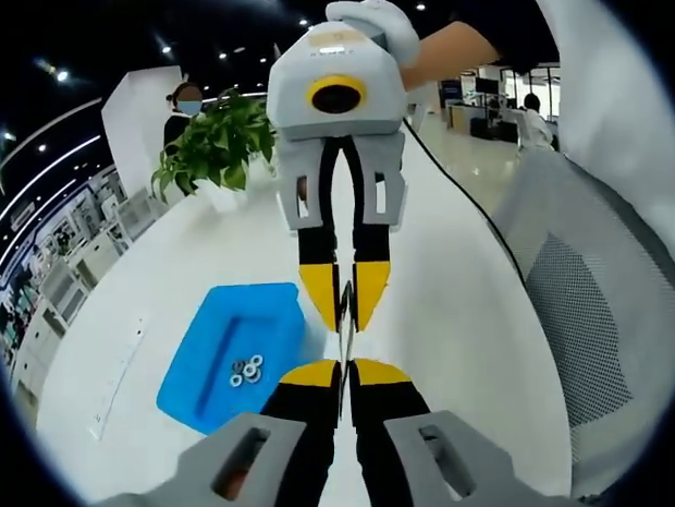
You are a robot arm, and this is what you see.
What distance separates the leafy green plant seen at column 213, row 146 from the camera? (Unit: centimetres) 45.9 cm.
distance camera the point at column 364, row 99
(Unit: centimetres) 9.3 cm.
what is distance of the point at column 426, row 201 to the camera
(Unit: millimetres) 431 mm.
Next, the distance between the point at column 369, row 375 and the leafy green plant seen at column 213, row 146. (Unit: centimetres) 57.9 cm.
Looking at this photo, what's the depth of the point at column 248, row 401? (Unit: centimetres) 18.1 cm.
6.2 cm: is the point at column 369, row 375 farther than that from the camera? Yes.
